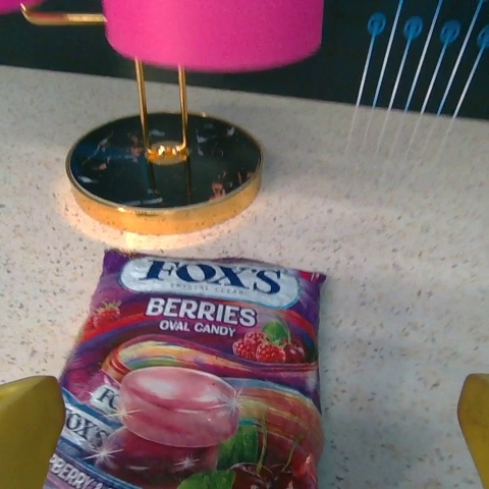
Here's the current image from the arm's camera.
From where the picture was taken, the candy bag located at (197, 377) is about 17.0 cm away.
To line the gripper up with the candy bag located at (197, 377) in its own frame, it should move 2.6 cm to the left and 5.2 cm down.
